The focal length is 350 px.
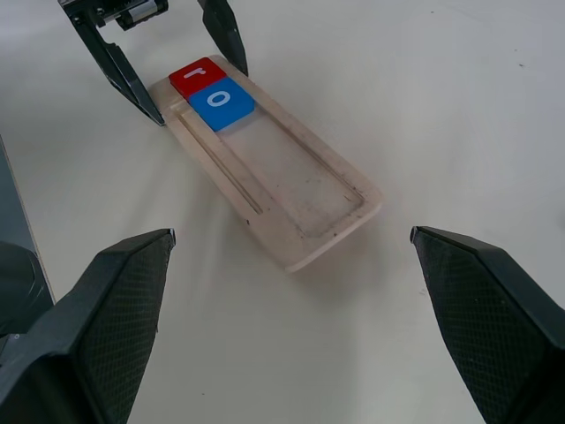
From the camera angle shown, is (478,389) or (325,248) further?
(325,248)

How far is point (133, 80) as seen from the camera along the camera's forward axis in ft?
0.69

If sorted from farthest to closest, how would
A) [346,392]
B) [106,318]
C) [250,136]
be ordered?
[250,136]
[346,392]
[106,318]

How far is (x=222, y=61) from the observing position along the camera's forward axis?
254 mm

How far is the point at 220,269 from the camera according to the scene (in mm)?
184

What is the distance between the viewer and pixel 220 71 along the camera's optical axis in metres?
0.25

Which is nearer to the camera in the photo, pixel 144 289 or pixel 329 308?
pixel 144 289

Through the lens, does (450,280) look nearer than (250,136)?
Yes

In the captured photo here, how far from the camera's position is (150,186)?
0.737 ft

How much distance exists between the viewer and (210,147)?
0.22m

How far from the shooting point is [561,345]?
0.180 ft

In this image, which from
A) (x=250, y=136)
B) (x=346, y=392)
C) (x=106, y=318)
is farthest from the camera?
(x=250, y=136)

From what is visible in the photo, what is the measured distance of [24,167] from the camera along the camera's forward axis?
0.814ft

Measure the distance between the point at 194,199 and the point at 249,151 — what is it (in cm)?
4.5

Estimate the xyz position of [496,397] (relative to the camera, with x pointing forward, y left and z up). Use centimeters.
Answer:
(6.5, -4.2, -3.5)

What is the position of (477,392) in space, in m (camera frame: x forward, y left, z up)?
(0.071, -0.041, -0.038)

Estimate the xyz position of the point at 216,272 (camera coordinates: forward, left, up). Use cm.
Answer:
(18.3, 3.2, -3.2)

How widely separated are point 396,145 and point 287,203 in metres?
0.09

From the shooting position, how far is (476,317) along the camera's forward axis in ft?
0.23

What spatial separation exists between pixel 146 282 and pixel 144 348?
0.01 meters

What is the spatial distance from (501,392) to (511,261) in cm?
2.5
